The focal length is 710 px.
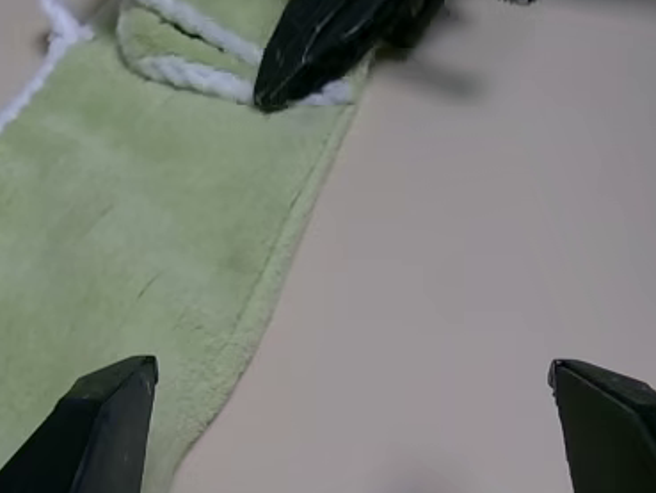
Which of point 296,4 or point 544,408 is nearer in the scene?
point 544,408

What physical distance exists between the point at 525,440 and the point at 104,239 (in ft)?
0.466

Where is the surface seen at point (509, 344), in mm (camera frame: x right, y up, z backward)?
(54, -30, -211)

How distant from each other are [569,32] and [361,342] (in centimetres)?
20.7

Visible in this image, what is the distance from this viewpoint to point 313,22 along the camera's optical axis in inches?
11.16

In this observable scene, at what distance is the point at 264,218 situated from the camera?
0.776ft

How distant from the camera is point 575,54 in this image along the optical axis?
1.067 feet

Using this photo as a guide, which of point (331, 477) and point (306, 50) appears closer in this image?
point (331, 477)

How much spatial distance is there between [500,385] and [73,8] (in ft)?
0.863

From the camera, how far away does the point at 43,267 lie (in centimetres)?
21.4

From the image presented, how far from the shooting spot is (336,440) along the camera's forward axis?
0.608 feet

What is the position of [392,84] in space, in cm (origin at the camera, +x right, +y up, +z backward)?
(2.6, 6.7, -30.2)

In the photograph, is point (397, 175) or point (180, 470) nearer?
point (180, 470)

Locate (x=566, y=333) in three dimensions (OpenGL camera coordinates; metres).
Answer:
(0.072, -0.027, -0.215)

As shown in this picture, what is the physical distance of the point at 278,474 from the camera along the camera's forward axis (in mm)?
177

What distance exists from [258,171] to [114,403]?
0.165m

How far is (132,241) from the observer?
224mm

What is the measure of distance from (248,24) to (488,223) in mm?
137

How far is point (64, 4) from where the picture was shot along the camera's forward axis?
33.5 centimetres

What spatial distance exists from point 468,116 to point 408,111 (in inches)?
0.95

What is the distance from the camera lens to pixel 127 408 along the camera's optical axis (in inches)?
3.94
